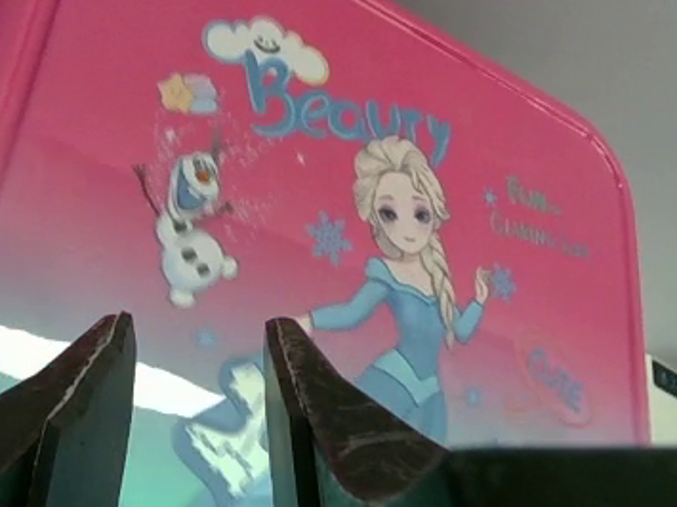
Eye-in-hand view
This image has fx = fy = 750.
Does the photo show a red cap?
no
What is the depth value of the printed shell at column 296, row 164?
313 mm
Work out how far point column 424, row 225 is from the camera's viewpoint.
346 mm
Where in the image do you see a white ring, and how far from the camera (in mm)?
This image doesn't seem to have a white ring in it.
